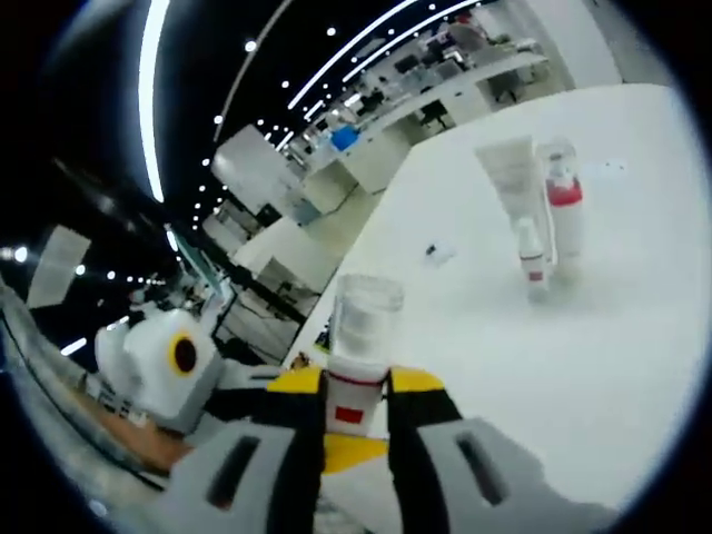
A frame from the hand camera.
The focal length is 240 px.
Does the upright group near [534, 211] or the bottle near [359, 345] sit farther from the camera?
The upright group.
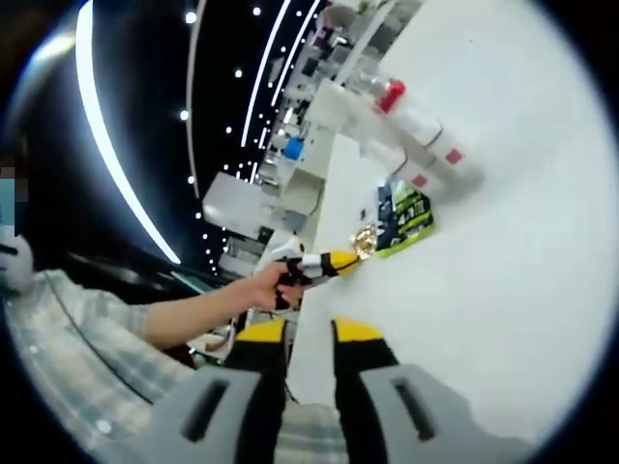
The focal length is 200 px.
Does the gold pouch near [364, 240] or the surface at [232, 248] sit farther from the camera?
The surface at [232, 248].
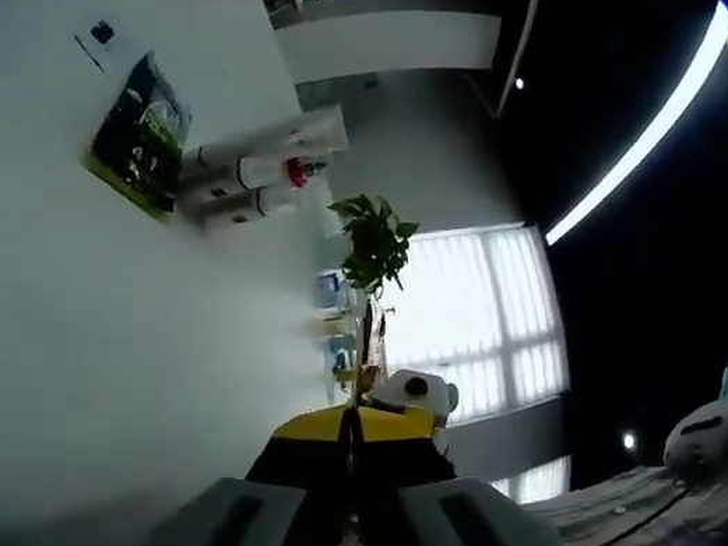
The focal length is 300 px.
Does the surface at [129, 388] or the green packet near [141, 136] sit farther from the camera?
The green packet near [141, 136].
